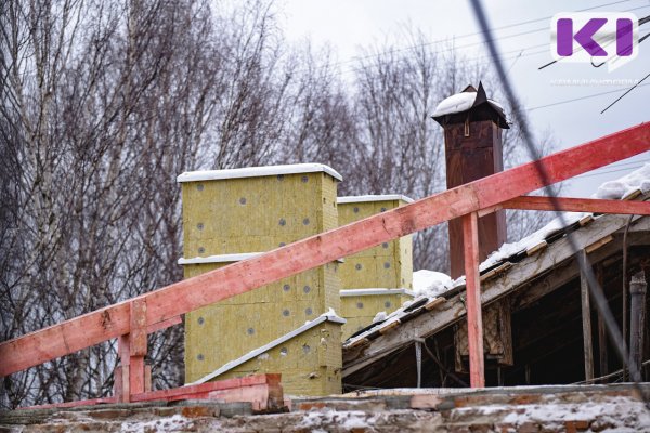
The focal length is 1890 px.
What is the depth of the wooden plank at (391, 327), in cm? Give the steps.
Edge pixels: (379, 332), (399, 321)
Physical size ≈ 20.1 cm
Apparent size = √((399 − 379)² + (332 − 321)²) = 23 px
Depth = focal length × physical size ÷ apparent size = 1890 × 20.1 ÷ 23 = 1651.7 cm
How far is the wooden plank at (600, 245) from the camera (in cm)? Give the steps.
Edge pixels: (585, 252), (613, 236)
Physical size ≈ 25.4 cm
Apparent size = √((613 − 585)² + (252 − 236)²) = 32 px
Depth = focal length × physical size ÷ apparent size = 1890 × 25.4 ÷ 32 = 1500.2 cm
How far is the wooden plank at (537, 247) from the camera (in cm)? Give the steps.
Edge pixels: (526, 253), (547, 242)
Physical size ≈ 19.0 cm
Apparent size = √((547 − 526)² + (253 − 242)²) = 24 px
Depth = focal length × physical size ÷ apparent size = 1890 × 19.0 ÷ 24 = 1496.2 cm
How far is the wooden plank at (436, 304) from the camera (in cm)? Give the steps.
Edge pixels: (425, 309), (444, 298)
Physical size ≈ 18.7 cm
Apparent size = √((444 − 425)² + (309 − 298)²) = 22 px
Depth = focal length × physical size ÷ apparent size = 1890 × 18.7 ÷ 22 = 1606.5 cm
